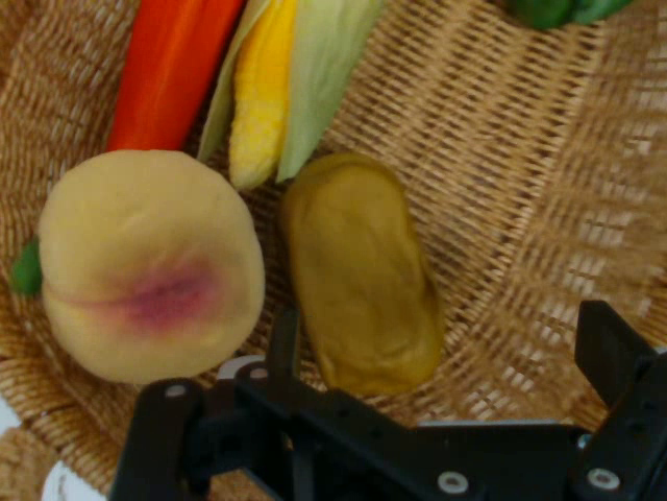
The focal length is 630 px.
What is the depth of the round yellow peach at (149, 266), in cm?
19.2
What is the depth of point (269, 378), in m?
0.134
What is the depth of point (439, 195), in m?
0.285
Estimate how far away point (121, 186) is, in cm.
19.5
